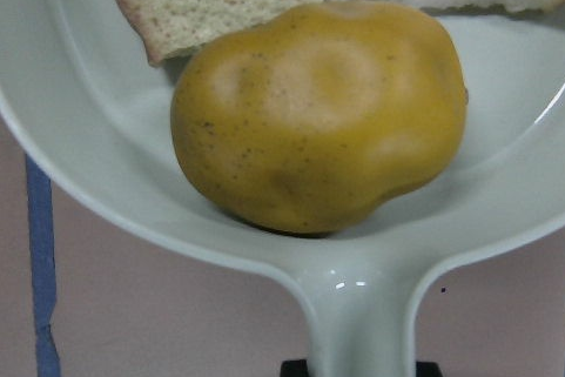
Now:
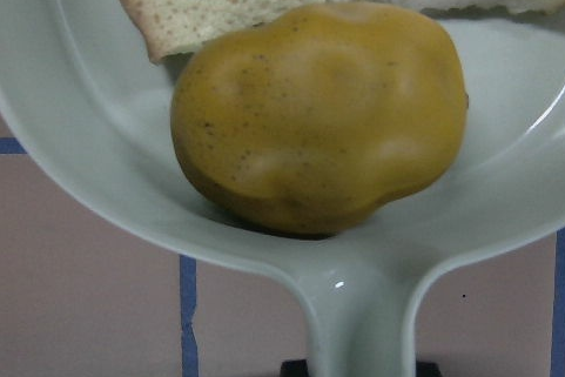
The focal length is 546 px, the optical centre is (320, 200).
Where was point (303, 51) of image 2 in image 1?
moved
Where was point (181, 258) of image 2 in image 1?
[32, 231]
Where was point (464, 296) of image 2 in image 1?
[445, 289]
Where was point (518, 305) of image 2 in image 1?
[521, 303]
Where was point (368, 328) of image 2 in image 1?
moved
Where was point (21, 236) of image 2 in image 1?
out of view
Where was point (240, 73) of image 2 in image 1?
moved
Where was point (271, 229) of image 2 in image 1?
moved
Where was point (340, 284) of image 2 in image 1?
moved
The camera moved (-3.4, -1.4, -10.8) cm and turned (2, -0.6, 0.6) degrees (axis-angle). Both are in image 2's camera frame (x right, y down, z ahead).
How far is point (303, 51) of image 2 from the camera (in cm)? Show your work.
In image 1: it moved, so can't triangulate
Depth by eye ≈ 14.5 cm
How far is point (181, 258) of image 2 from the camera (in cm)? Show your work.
In image 1: (32, 231)
Lens distortion: small
Without the rotation = (32, 231) rotated by (-2, 0.6, -0.6) degrees = (39, 253)
Shift in x = 39 - 181 = -142 px
Pixels from centre = 39 - 320 = -281 px
Depth = (focal length * move right - pixels from centre * move ahead) / shift = (546 * (-3.4) - (-281) * (-10.8)) / (-142) = (-1856.4 - 3034.8) / (-142) = -4891.2 / (-142) = 34.4 cm
